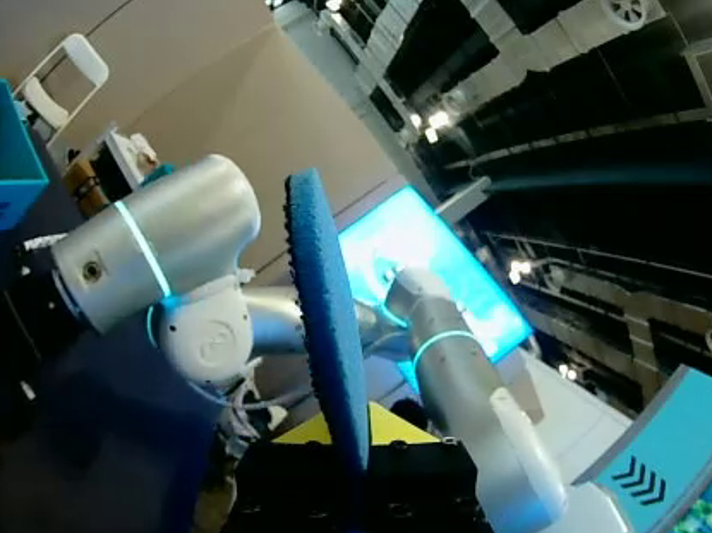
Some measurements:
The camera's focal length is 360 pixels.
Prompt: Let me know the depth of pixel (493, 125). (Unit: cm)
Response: Approx. 647.7 cm

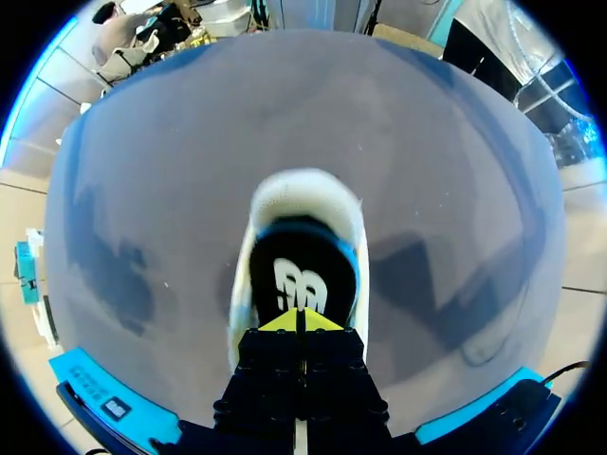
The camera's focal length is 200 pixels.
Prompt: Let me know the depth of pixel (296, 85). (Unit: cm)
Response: Approx. 19.4 cm

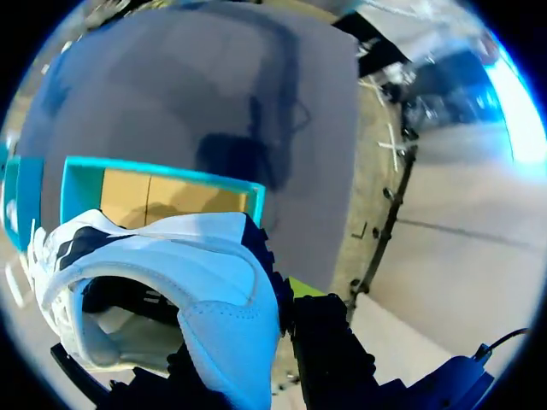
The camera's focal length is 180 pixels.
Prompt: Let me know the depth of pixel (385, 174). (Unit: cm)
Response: Approx. 136.1 cm

